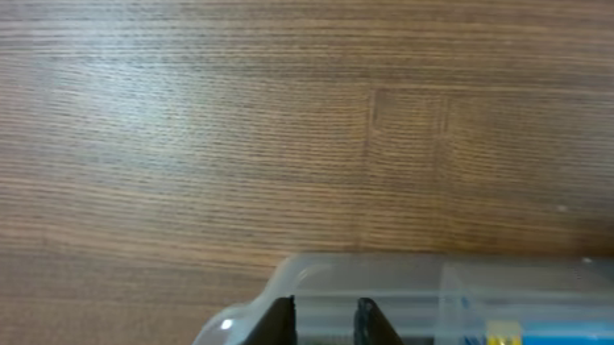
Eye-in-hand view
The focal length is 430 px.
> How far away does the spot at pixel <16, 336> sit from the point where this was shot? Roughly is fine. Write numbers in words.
twenty-four centimetres
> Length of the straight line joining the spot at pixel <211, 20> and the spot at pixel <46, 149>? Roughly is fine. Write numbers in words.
eleven centimetres
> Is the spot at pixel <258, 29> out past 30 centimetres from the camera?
no
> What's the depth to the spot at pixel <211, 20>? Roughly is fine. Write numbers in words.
twenty-two centimetres
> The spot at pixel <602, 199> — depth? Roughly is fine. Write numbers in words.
twenty-one centimetres
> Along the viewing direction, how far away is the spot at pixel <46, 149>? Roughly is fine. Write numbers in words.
twenty-three centimetres
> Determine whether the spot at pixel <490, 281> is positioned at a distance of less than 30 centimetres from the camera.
yes
